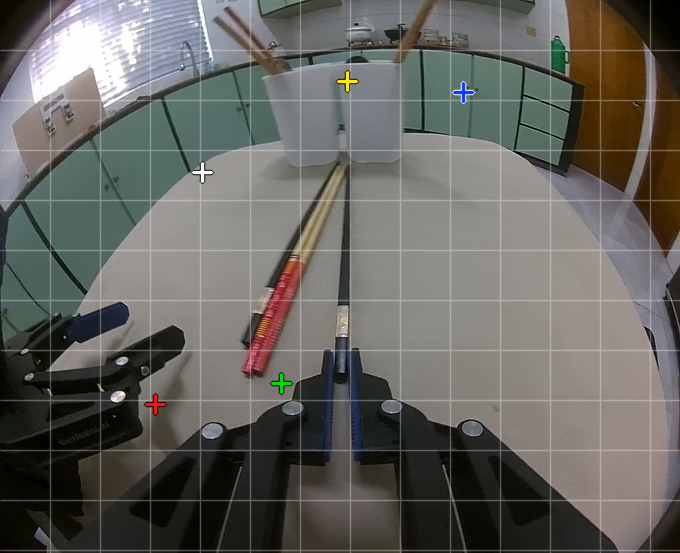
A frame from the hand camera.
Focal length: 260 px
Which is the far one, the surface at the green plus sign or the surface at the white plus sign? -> surface at the white plus sign
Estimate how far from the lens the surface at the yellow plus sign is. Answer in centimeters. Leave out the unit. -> 19.6
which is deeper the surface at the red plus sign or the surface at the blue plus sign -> surface at the blue plus sign
